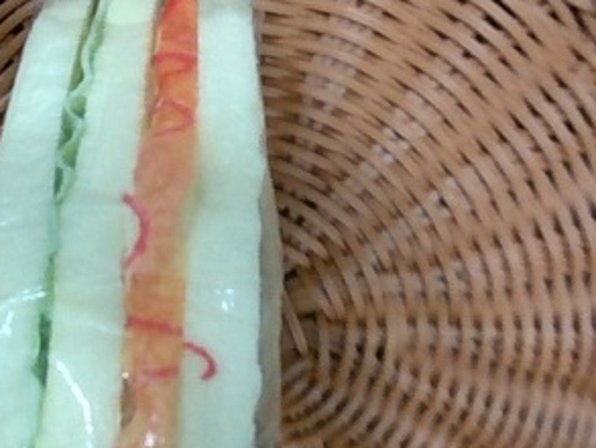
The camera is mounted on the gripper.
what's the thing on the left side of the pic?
a plastic-wrapped sandwich

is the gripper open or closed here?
can't tell, no gripper visible

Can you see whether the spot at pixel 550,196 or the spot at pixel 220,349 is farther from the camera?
the spot at pixel 550,196

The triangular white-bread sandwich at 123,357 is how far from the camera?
approximately 12.0 cm

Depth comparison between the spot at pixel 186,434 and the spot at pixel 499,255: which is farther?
the spot at pixel 499,255

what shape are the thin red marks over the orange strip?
They're thin, curved squiggles, some of them hook-shaped.

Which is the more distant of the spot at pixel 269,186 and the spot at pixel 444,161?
the spot at pixel 444,161

